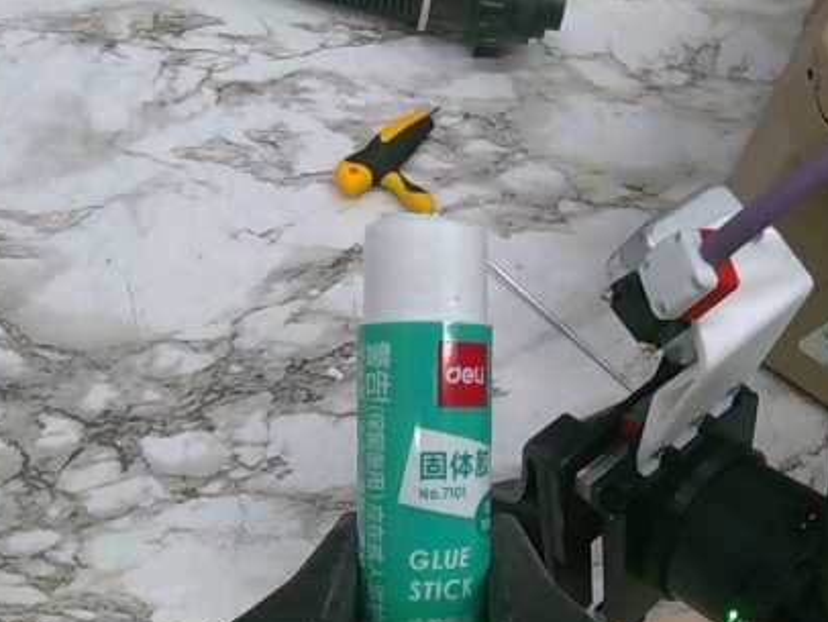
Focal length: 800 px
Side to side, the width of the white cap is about 17 mm.
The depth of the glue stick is 107 mm.
